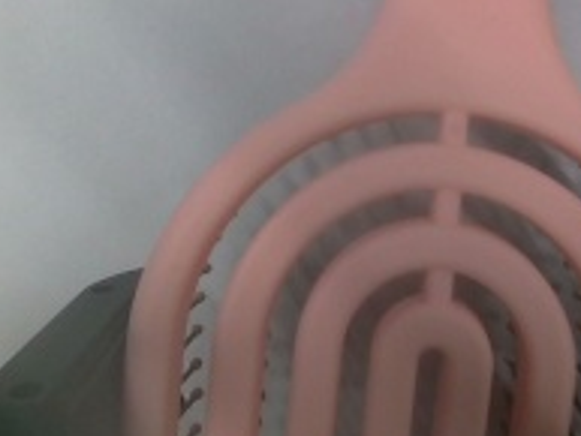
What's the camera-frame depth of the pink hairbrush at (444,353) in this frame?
Approx. 7 centimeters.
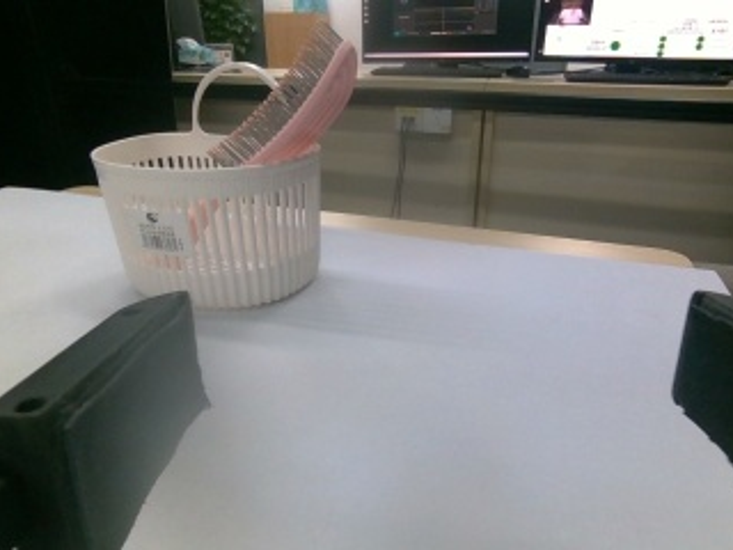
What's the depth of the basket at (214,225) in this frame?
Approx. 31 centimeters.
